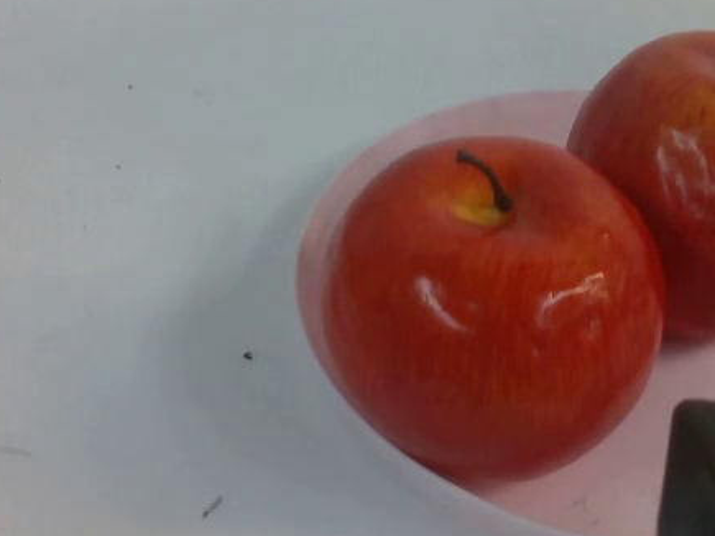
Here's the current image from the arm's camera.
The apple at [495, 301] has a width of 7.6 centimeters.
